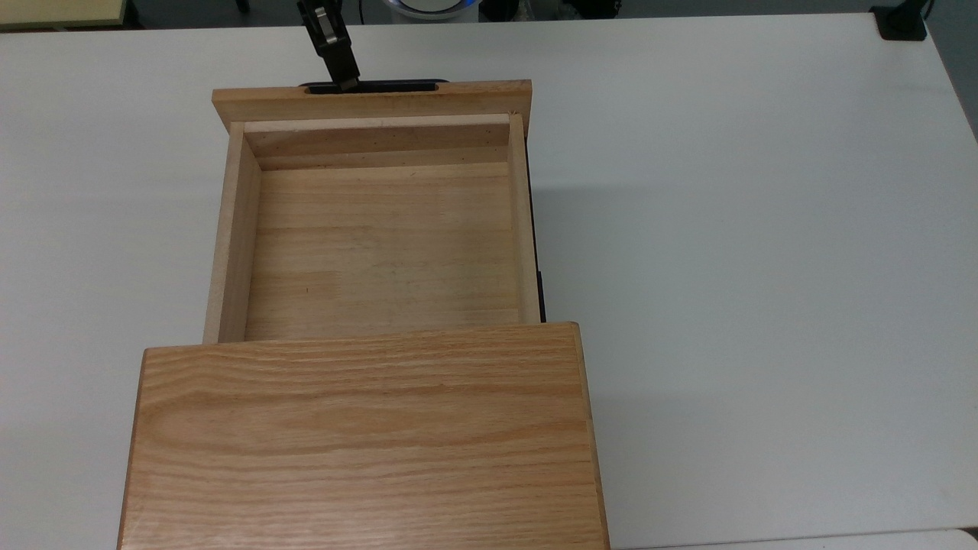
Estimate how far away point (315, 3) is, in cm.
60.4
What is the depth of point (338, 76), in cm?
65.0
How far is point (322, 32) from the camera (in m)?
0.623
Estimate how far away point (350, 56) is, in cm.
62.8
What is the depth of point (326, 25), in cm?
61.0
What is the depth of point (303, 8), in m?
0.647
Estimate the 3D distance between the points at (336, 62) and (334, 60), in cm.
0.3
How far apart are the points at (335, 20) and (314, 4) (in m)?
0.022
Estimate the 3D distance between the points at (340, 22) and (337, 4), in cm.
1.6
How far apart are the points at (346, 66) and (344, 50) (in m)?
0.038
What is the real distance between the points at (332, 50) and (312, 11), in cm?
3.7
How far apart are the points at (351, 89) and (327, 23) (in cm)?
8.4
